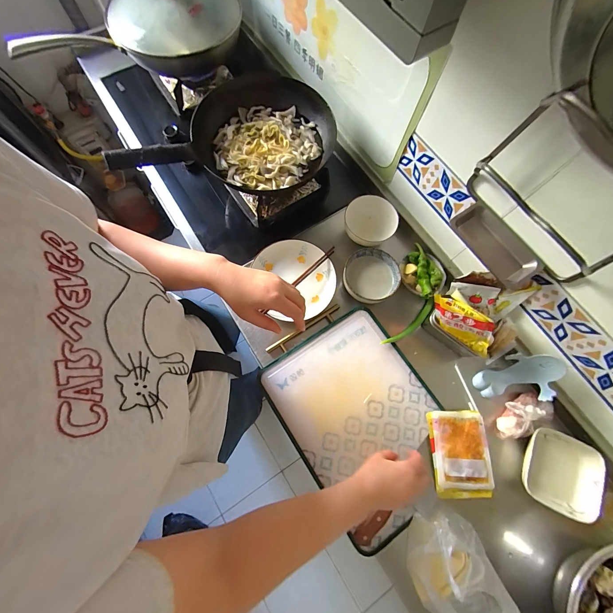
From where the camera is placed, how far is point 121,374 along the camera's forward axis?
23.1 cm

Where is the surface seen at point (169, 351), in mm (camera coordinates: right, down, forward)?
(-150, 49, 298)

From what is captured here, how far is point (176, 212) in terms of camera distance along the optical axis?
31.72 inches

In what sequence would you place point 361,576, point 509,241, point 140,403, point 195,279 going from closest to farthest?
point 140,403
point 195,279
point 509,241
point 361,576

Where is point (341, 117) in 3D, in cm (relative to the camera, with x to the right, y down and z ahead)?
(8.9, -49.0, 73.1)

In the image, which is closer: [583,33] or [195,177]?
[583,33]

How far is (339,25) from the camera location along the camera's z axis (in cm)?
57.1

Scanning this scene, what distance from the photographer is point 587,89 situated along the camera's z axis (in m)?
0.27

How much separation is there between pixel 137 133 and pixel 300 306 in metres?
0.84

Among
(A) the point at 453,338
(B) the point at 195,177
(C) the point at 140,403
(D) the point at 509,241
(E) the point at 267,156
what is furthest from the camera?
(B) the point at 195,177

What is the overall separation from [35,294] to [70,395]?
73mm

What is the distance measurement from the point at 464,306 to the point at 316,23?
2.333 ft

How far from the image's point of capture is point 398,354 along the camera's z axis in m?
0.63

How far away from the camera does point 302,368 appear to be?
0.61 m

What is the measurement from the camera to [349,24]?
0.54 m

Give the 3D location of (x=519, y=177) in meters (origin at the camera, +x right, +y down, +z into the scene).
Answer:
(0.333, -0.202, 0.451)

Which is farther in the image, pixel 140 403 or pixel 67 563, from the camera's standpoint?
pixel 140 403

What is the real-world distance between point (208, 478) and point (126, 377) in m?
0.29

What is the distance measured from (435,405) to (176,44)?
1.04 metres

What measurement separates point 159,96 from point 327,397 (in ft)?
3.28

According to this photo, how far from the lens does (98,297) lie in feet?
0.76

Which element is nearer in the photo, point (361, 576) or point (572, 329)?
point (572, 329)

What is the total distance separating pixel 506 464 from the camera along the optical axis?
2.037ft
